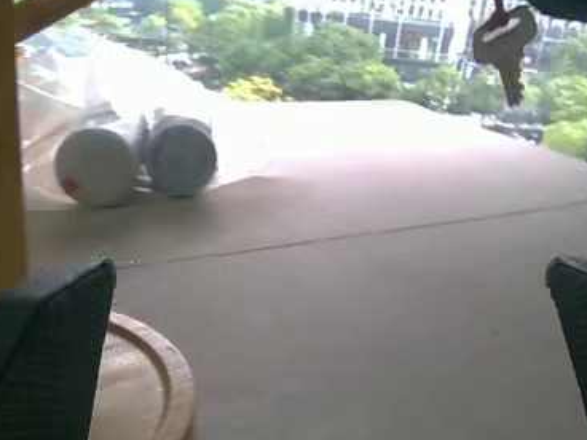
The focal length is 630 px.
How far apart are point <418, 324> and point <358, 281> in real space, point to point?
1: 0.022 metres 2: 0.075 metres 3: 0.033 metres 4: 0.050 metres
4
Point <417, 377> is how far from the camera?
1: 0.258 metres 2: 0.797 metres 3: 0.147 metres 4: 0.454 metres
1
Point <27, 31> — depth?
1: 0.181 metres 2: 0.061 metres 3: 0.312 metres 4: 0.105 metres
1
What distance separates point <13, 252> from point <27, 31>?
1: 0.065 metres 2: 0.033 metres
1
